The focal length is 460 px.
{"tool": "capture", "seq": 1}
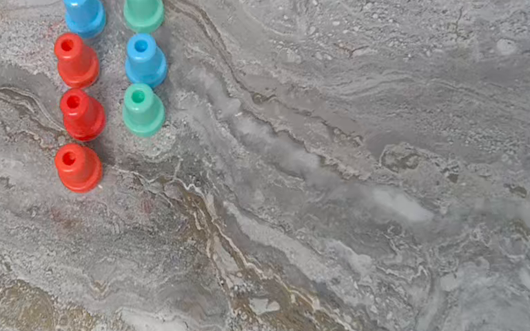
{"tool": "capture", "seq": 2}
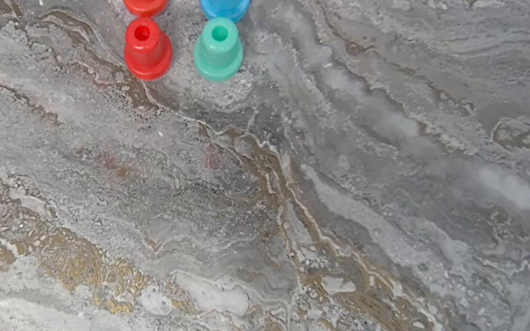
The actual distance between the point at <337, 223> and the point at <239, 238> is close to 0.050 metres.
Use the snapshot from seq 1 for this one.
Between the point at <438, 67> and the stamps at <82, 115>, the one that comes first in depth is the stamps at <82, 115>.
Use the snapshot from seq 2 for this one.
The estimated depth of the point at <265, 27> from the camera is 0.261 metres.
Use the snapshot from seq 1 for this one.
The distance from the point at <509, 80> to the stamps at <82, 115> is 0.255 metres.
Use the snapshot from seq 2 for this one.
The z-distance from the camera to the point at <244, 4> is 0.245 metres.
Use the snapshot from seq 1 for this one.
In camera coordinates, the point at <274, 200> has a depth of 0.284 metres.
